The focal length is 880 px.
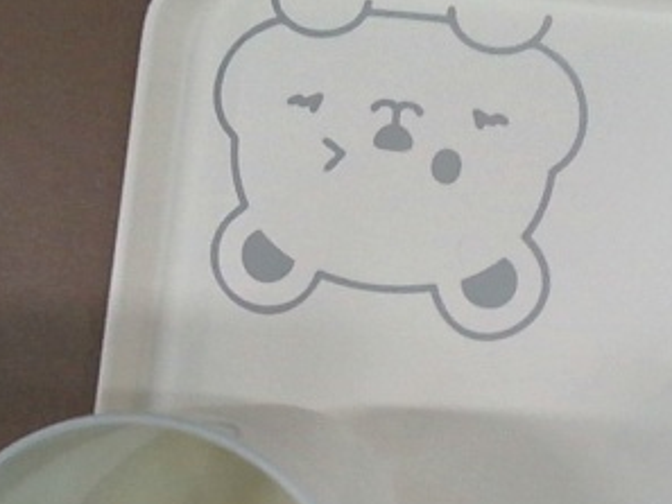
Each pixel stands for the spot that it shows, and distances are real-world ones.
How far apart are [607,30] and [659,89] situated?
2.2 centimetres

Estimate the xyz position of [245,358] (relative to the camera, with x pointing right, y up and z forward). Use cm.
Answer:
(-2.4, -3.0, 24.7)

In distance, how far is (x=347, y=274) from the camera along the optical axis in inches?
9.61

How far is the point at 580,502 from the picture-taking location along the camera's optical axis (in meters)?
0.227

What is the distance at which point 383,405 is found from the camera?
0.239 m

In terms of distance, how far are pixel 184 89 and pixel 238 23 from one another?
0.024m

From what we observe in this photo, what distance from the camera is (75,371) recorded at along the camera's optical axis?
0.259 meters

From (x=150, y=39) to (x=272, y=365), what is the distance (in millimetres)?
95

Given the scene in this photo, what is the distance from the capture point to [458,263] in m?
0.239

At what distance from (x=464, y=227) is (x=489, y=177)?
0.050 ft

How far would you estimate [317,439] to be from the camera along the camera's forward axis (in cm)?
18.8

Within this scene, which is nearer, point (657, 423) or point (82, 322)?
point (657, 423)

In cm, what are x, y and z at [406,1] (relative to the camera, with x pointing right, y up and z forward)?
(2.0, 7.0, 24.6)

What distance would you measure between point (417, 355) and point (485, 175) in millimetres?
53

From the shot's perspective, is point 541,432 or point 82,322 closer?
point 541,432

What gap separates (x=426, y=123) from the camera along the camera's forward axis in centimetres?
24.3

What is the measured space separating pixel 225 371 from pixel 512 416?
8.0cm

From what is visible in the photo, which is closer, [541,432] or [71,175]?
[541,432]

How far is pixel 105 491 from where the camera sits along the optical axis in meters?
0.184

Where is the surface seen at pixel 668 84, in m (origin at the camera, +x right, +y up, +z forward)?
(0.090, 0.045, 0.232)

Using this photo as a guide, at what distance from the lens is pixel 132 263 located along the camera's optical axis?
25.0 cm
